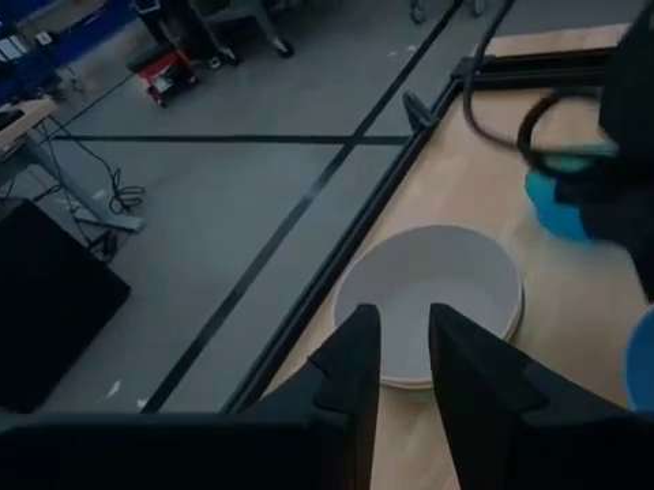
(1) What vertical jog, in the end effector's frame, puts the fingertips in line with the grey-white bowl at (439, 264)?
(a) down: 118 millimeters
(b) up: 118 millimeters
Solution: (a) down: 118 millimeters
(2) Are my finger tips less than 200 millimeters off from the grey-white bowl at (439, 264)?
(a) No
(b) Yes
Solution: (a) No
